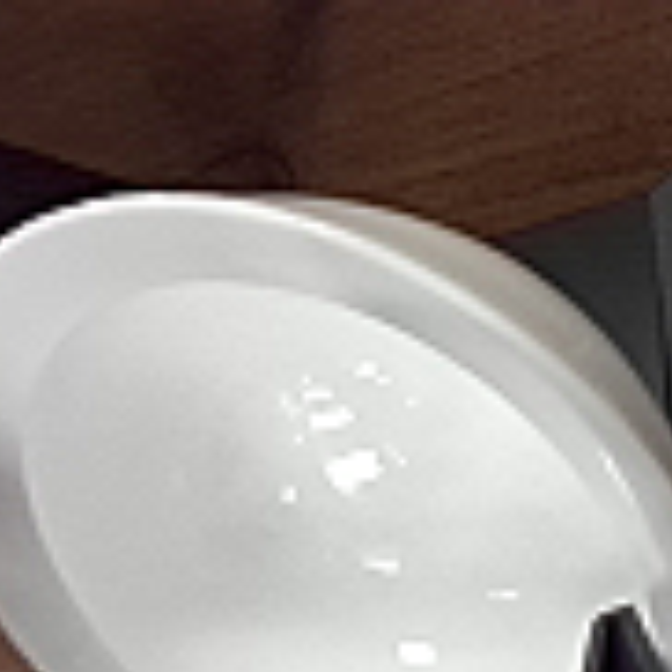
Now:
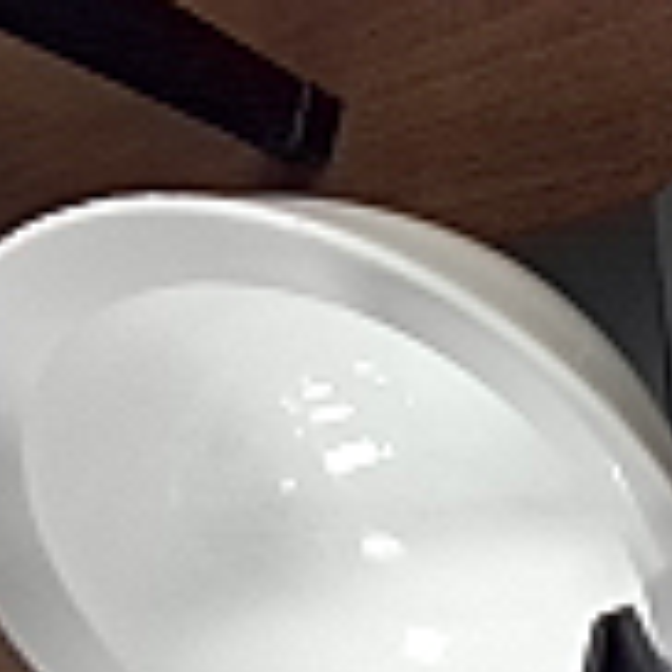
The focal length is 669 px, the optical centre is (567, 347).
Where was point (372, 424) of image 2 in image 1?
[374, 429]
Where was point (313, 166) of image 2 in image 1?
[309, 165]
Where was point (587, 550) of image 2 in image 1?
[588, 546]
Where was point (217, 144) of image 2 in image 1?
[213, 143]
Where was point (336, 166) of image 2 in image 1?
[332, 165]
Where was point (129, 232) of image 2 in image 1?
[125, 227]
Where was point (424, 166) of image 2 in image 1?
[421, 165]
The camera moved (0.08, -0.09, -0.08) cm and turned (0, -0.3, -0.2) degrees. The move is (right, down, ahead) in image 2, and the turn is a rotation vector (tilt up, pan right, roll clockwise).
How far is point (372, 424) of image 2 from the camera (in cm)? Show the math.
In image 1: (374, 429)
Lens distortion: small
Corrected for the turn = (374, 429) rotated by (0, 0.3, 0.2) degrees = (378, 428)
Shift in x = 378 - 372 = 6 px, too small to triangulate
Depth by eye ≈ 16.3 cm
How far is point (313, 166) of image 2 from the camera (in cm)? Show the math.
In image 1: (309, 165)
Lens distortion: small
Corrected for the turn = (309, 165) rotated by (0, 0.3, 0.2) degrees = (314, 164)
Shift in y = 164 - 166 = -2 px, too small to triangulate
Depth by eye ≈ 88.5 cm
